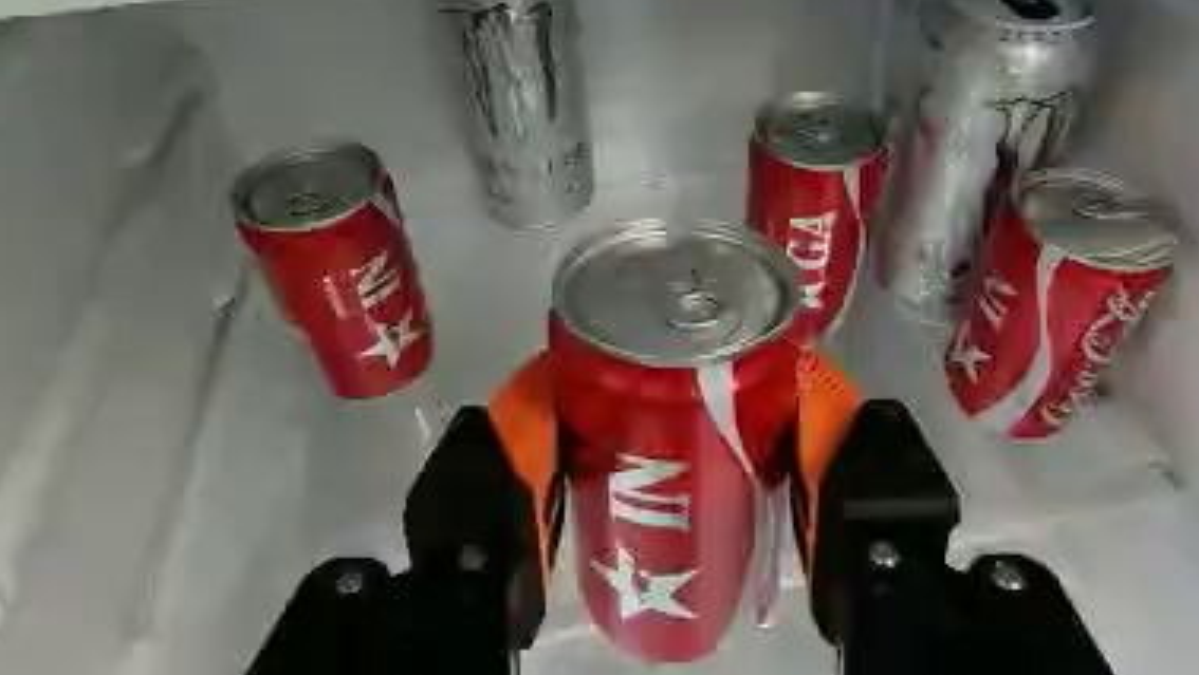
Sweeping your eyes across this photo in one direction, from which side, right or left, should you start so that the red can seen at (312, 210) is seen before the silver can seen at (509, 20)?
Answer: left
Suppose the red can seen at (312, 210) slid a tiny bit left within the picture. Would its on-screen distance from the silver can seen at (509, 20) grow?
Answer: yes
